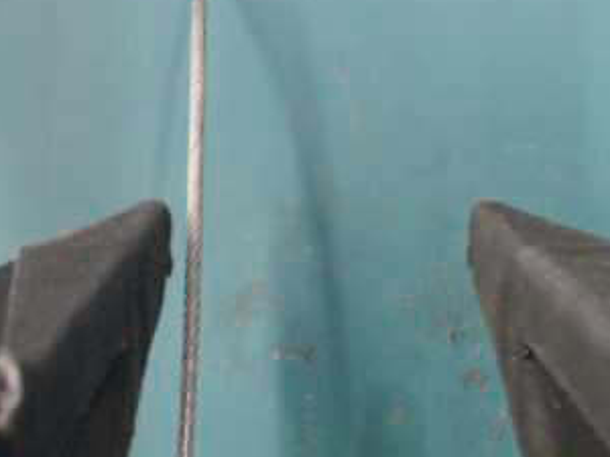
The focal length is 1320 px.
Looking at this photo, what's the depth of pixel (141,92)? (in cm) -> 20.3 centimetres.
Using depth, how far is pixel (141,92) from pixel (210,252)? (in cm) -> 2.7 centimetres.
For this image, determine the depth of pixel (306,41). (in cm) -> 20.5 centimetres.
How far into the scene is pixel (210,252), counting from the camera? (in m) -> 0.199 metres.
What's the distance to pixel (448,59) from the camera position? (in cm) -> 20.5 centimetres.
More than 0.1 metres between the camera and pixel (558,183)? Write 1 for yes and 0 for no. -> 1
